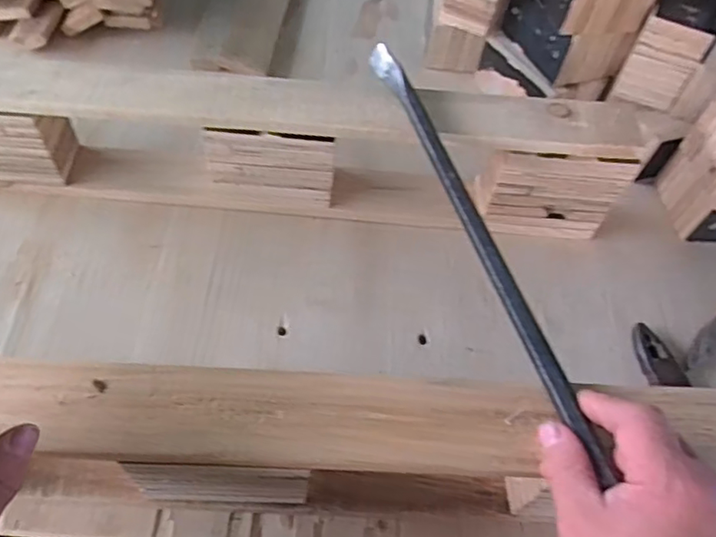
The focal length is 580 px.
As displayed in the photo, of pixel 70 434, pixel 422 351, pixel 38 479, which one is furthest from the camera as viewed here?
pixel 422 351

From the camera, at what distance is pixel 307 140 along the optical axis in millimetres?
530

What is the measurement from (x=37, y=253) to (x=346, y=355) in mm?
325

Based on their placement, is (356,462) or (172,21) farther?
(172,21)

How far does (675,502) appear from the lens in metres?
0.282

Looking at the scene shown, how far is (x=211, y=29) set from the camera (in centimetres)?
78.8

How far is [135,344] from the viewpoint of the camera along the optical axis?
0.500 metres

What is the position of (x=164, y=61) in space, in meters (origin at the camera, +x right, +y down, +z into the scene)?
(-0.250, -0.267, 0.743)

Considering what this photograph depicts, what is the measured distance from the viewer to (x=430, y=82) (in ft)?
2.633

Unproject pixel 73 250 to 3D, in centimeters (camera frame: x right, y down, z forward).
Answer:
(-28.6, -1.8, 56.2)

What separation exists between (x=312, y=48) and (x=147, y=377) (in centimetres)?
57.3

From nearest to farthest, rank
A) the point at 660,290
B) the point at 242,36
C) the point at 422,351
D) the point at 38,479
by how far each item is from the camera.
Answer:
1. the point at 38,479
2. the point at 422,351
3. the point at 660,290
4. the point at 242,36

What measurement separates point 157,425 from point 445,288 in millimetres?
315

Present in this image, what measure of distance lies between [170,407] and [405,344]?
0.240m

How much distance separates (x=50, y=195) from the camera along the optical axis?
58.5cm

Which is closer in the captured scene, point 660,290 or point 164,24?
point 660,290

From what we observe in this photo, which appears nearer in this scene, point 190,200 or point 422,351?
point 422,351

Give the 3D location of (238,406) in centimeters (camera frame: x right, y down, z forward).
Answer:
(-7.5, 8.6, 35.2)

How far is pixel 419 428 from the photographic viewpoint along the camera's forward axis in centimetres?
35.5

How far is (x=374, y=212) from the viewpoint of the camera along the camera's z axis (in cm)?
62.5

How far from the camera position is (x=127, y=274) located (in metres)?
0.546

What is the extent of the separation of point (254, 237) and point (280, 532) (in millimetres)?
285

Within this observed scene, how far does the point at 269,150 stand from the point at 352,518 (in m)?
0.327
